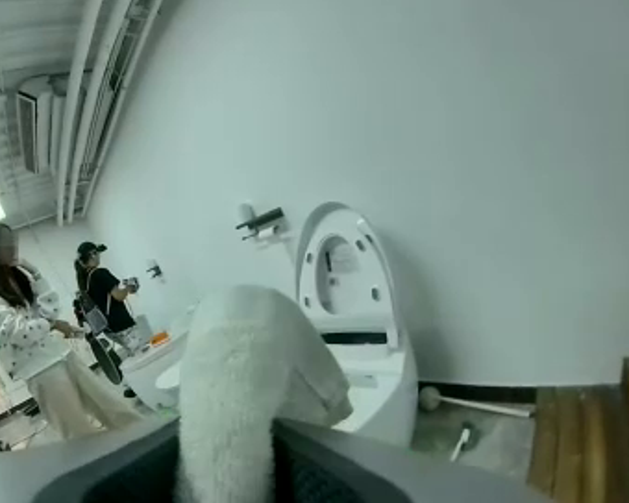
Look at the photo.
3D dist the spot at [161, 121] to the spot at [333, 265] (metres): 1.613
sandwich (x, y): not in this picture
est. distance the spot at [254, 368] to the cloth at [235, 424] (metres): 0.020
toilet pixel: [365, 311]
